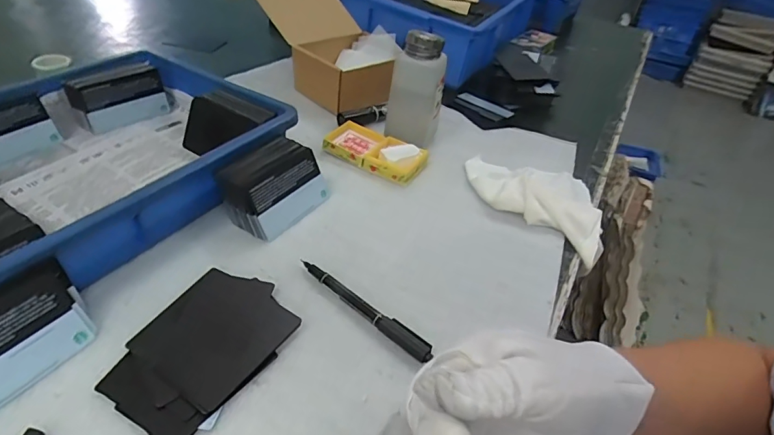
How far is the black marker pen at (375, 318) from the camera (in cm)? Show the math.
Edges: (304, 261), (431, 359)
Real span parallel to the image plane: about 12.5 cm
Span in pixels = sqrt((431 - 304)^2 + (359 - 261)^2) = 160 px
Focal length: about 450 px
Distance = focal length * real span / span in pixels = 450 * 12.5 / 160 = 35.2 cm
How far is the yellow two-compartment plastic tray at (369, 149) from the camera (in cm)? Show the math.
Edges: (326, 135), (420, 171)
Real span parallel to the image plane: about 11.4 cm
Span in pixels = sqrt((420 - 326)^2 + (171 - 135)^2) = 101 px
Distance = focal length * real span / span in pixels = 450 * 11.4 / 101 = 50.8 cm
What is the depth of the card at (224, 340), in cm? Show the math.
Edges: (170, 386), (272, 284)
Real span parallel to the image plane: about 10.2 cm
Span in pixels = sqrt((272 - 170)^2 + (386 - 284)^2) = 144 px
Distance = focal length * real span / span in pixels = 450 * 10.2 / 144 = 31.9 cm
